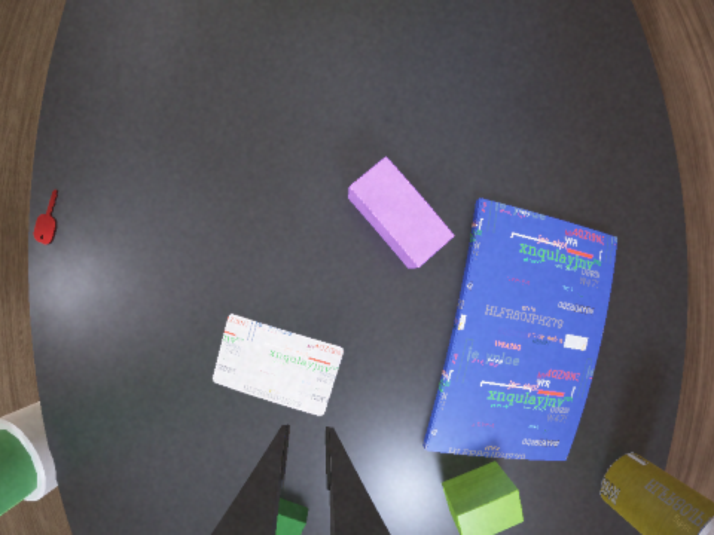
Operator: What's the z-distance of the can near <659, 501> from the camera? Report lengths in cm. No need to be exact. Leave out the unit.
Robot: 21
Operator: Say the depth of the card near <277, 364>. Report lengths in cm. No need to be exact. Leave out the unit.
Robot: 27
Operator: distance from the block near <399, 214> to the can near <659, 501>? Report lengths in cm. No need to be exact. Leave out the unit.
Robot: 30
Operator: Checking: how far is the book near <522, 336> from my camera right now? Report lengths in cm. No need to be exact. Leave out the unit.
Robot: 27
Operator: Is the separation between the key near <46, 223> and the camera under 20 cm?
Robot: no
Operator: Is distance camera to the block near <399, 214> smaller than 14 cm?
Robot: no
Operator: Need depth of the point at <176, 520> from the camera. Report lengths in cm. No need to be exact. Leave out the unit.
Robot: 27
